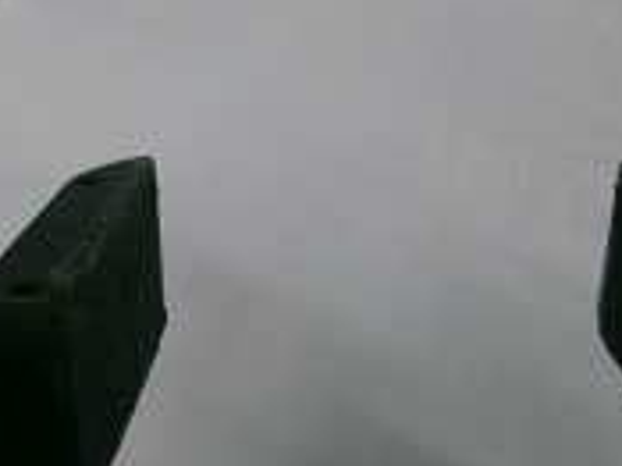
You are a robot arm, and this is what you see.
[INFO] the point at [257, 304] z-depth: 15 cm.
[INFO] line length the point at [342, 218] to the point at [225, 297]: 3 cm.
[INFO] the point at [542, 464] to the point at [538, 126] straight line: 8 cm.
[INFO] nearest to cam (the point at [225, 297]|the point at [538, 126]): The point at [225, 297].
[INFO] the point at [55, 236]-to-point at [342, 218] depth gap: 8 cm.
[INFO] camera range to the point at [364, 119]: 18 cm.
